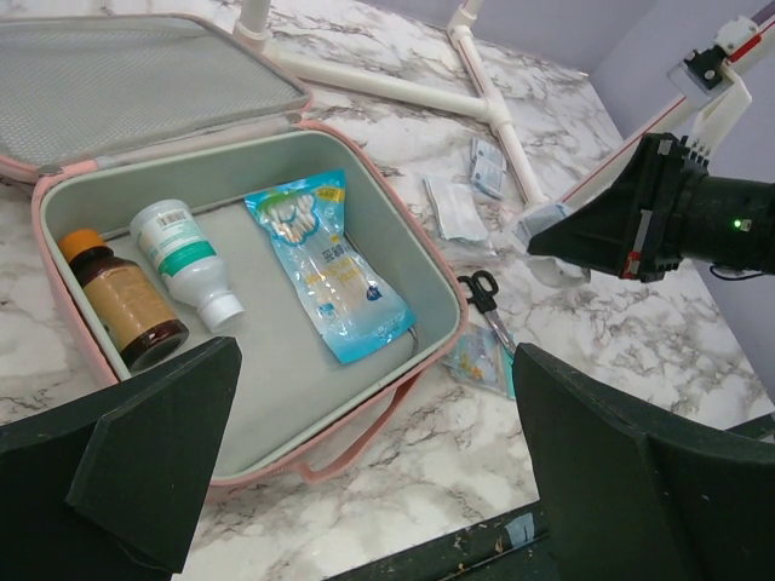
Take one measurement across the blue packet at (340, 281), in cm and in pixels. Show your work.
Physical size: about 17.0 cm
Edge pixels: (292, 182), (374, 351)
Apparent size = sqrt((374 - 292)^2 + (351 - 182)^2) = 188 px
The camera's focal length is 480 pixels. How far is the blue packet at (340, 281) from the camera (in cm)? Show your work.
Depth = focal length * physical size / apparent size = 480 * 17.0 / 188 = 43.4 cm
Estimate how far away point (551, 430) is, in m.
0.112
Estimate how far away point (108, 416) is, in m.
0.086
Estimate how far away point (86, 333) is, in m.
0.260
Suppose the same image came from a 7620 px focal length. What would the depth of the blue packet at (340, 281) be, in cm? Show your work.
Depth = focal length * physical size / apparent size = 7620 * 17.0 / 188 = 689.0 cm
